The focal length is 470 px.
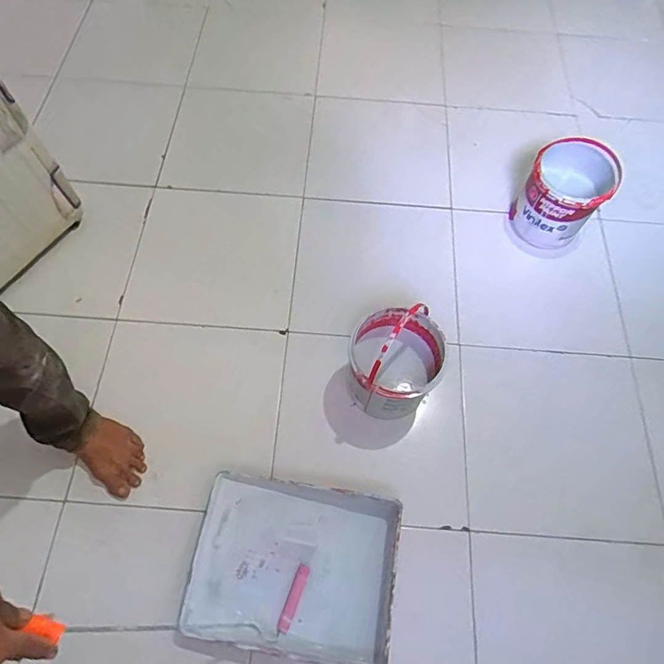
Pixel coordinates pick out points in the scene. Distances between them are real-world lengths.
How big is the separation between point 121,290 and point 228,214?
34.4 centimetres

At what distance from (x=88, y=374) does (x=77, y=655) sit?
1.764 ft

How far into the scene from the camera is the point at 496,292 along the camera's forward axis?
4.343 feet

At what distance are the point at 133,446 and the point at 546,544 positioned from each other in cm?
85.3

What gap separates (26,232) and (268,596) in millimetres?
952

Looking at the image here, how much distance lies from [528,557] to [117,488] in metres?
0.817

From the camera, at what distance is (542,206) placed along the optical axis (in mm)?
1143

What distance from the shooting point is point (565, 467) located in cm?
100.1

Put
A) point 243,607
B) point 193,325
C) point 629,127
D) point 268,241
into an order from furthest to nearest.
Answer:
point 629,127
point 268,241
point 193,325
point 243,607

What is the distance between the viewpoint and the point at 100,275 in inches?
46.57

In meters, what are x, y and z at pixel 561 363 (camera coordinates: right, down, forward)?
(0.535, 0.072, 1.103)

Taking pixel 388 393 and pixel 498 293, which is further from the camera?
pixel 498 293

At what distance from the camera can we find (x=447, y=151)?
1536mm

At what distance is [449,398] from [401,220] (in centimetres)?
49.7

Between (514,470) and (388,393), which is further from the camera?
(514,470)

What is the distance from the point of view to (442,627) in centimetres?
87.3

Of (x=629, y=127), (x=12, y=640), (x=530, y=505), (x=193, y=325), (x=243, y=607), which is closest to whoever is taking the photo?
(x=12, y=640)

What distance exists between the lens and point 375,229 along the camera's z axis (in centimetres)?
127.4

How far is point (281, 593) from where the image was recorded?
2.805 ft

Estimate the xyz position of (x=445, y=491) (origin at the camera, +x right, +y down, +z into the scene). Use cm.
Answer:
(23.3, 32.9, 97.7)

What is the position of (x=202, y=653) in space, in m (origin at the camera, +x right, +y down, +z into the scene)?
(-0.230, 0.573, 0.843)

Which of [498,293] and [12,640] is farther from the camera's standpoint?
[498,293]

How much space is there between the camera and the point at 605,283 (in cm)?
116.8
